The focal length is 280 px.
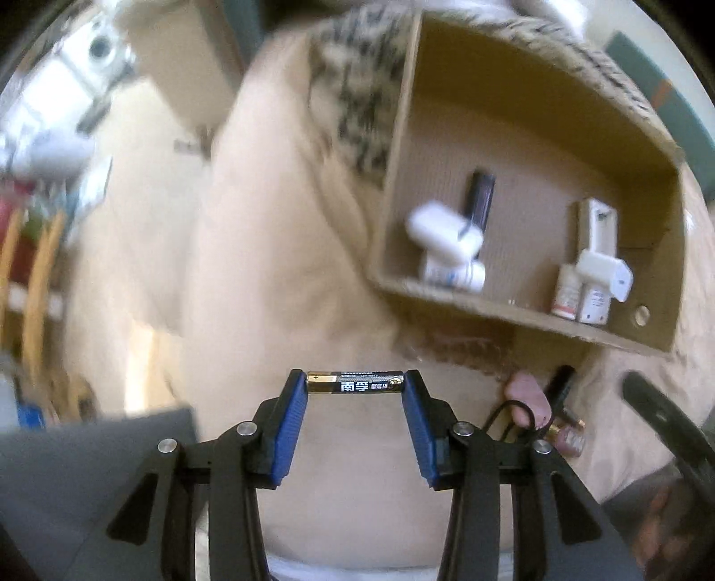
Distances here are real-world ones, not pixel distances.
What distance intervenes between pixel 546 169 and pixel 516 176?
4.2cm

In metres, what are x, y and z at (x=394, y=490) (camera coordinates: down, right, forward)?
(0.146, 0.031, 0.180)

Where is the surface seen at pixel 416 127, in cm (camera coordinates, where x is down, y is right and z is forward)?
(-15.3, 5.4, 19.9)

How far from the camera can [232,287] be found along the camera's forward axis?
0.696 feet

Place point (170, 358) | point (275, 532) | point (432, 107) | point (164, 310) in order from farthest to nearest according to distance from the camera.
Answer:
point (164, 310) → point (170, 358) → point (432, 107) → point (275, 532)

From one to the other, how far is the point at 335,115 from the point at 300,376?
233 millimetres

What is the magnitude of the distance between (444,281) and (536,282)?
0.099 metres

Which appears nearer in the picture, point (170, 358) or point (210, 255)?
point (210, 255)

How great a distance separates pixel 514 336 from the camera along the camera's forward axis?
7.95 inches

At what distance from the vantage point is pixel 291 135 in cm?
23.8

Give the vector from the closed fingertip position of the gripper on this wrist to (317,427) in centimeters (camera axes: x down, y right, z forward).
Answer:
(5.7, -2.7, 5.9)

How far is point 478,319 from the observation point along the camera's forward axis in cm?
20.4

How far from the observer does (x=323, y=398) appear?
19.4cm

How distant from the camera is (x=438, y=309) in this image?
8.10 inches

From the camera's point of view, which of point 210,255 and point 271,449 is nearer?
point 271,449

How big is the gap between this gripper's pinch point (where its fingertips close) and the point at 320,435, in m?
0.090

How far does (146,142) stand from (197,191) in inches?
21.64

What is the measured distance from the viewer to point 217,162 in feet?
0.810

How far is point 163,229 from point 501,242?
949 millimetres

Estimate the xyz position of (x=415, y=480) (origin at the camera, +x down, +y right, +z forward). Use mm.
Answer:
(139, 48, 181)

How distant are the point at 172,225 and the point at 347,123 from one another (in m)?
0.799

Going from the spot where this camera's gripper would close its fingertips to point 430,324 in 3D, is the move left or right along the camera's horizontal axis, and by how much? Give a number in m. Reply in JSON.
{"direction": "right", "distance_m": 0.058}

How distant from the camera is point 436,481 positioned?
6.2 centimetres

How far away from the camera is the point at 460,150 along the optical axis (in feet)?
0.656

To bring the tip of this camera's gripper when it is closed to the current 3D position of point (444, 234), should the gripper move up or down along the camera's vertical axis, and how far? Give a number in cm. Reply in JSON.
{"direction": "up", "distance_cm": 8.2}

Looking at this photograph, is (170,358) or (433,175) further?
(170,358)

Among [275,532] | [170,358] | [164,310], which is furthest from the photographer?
[164,310]
